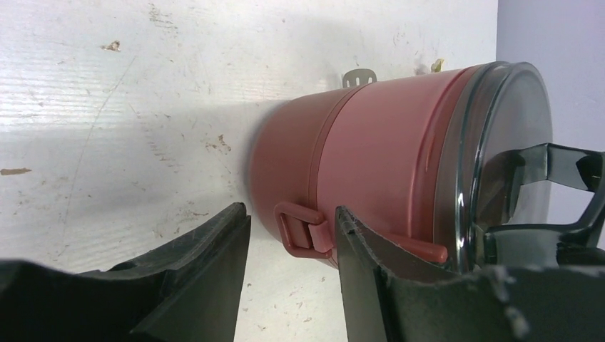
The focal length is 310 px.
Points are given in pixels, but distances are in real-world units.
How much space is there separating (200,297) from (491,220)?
0.474 ft

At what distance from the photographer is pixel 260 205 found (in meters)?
0.25

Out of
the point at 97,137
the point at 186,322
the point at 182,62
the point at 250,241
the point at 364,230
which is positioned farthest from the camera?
the point at 250,241

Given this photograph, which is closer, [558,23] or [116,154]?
[116,154]

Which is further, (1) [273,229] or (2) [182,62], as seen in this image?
(1) [273,229]

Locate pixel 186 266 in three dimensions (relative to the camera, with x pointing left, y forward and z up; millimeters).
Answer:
(27, 74, -22)

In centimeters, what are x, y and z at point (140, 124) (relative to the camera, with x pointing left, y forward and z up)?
(10.9, 20.9, 3.4)

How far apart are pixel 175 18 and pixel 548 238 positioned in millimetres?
251

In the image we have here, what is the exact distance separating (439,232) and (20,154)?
225 mm

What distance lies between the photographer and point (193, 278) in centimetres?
7.5

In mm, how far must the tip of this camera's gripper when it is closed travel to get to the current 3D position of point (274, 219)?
88

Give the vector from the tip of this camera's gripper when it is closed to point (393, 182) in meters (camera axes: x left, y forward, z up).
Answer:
(-0.051, 0.002, 0.013)

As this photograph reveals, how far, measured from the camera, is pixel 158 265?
0.241 feet

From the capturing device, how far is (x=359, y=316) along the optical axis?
0.08m

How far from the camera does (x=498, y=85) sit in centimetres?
14.4

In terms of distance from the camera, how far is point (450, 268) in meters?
0.14

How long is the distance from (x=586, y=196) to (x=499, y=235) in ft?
2.10

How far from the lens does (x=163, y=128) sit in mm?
219

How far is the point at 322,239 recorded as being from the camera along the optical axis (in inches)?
7.02

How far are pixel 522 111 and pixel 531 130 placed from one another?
0.074 ft

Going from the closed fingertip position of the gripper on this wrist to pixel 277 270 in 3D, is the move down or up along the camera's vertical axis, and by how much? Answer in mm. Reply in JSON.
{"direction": "down", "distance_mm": 75}

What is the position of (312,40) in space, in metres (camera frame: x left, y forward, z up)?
(-0.012, 0.298, 0.131)

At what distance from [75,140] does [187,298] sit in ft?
0.55

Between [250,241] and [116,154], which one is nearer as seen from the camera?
[116,154]

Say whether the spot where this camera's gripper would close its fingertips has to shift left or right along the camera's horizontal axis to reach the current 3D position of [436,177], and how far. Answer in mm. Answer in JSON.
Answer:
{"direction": "right", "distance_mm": 67}

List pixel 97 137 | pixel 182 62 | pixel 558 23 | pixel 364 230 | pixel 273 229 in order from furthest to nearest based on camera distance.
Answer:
pixel 558 23
pixel 273 229
pixel 182 62
pixel 97 137
pixel 364 230

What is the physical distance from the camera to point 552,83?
0.59 m
